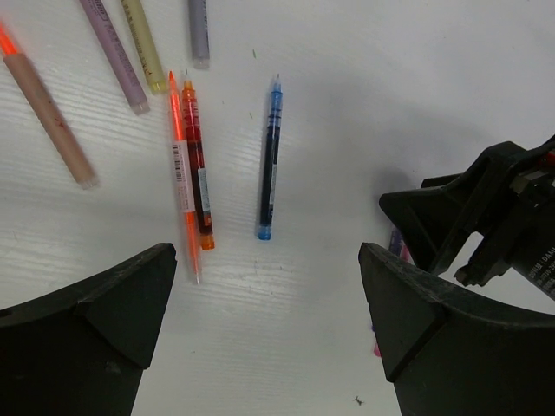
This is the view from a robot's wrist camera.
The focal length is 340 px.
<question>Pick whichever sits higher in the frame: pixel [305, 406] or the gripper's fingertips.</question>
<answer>In the frame, the gripper's fingertips appear higher than pixel [305, 406].</answer>
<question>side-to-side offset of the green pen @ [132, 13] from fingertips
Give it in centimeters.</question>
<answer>Should be 8.2 cm to the left.</answer>
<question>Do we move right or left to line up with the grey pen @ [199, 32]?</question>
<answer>I'm going with left.</answer>
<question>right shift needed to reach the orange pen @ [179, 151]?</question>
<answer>nope</answer>
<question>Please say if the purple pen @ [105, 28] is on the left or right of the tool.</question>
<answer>Going by the photo, left.</answer>
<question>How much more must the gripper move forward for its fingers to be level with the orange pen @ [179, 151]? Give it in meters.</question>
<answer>The orange pen @ [179, 151] is 0.091 m ahead.</answer>
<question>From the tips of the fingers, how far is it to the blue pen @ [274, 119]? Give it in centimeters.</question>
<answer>It measures 12.9 cm.</answer>
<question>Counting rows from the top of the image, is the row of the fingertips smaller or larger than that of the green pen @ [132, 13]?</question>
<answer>The row number is larger for the fingertips.</answer>
